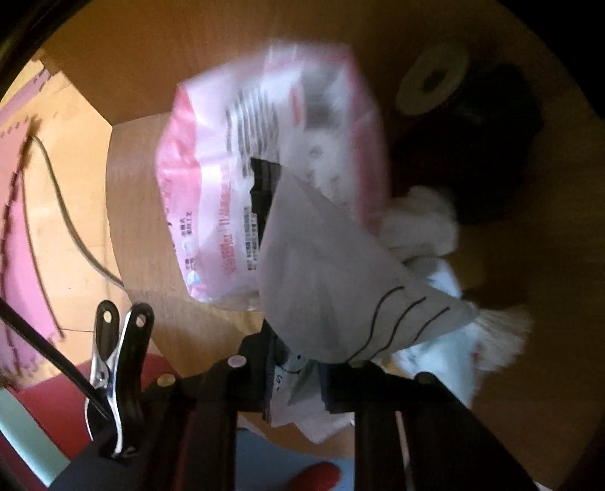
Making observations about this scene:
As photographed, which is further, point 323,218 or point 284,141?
point 284,141

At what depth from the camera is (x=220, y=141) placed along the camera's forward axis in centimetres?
11.9

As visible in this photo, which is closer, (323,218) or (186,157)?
(323,218)

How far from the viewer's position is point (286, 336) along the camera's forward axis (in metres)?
0.079

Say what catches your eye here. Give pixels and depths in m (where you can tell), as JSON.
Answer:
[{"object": "white bag", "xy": [333, 287], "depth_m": 0.074}, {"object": "pink mat", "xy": [14, 233]}, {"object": "pale roll", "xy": [431, 83], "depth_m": 0.078}, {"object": "round wooden worktop", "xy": [132, 233], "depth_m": 0.135}, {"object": "grey cable", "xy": [68, 223]}]

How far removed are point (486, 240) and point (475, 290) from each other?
0.057m

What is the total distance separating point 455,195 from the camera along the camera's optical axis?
147 mm

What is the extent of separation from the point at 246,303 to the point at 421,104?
0.149m

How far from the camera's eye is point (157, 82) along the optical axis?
103 mm

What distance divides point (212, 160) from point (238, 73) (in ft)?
0.193

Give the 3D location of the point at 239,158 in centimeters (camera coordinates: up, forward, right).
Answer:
(5.6, 12.1, -3.0)

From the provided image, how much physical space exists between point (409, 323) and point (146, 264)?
0.158m

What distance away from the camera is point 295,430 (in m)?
0.152

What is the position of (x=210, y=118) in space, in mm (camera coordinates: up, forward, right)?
(82, 114, -48)

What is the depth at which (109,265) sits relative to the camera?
0.239m

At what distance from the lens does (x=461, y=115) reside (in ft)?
0.264

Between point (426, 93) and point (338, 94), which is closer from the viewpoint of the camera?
point (426, 93)

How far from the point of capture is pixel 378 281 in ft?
0.234
